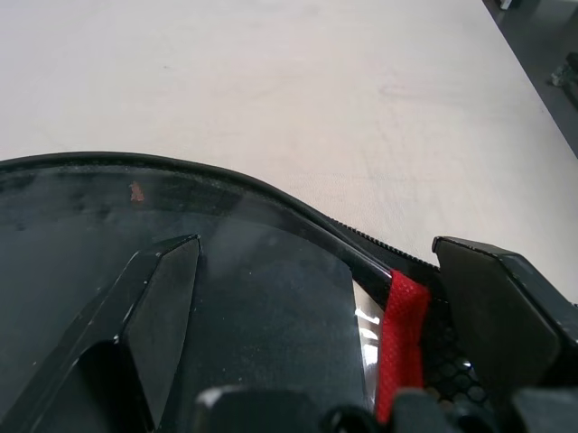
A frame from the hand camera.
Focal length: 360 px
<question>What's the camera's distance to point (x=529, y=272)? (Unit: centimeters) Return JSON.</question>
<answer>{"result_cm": 7.0}</answer>
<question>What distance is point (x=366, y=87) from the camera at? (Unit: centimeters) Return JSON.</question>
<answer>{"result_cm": 19.0}</answer>
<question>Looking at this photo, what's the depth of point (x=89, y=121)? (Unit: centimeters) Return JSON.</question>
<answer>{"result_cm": 15.9}</answer>
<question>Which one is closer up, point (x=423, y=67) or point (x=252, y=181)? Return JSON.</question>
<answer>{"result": "point (x=252, y=181)"}</answer>
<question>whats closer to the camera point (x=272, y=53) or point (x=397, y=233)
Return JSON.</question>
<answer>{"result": "point (x=397, y=233)"}</answer>
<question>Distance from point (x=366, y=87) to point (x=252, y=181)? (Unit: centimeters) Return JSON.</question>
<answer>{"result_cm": 10.5}</answer>
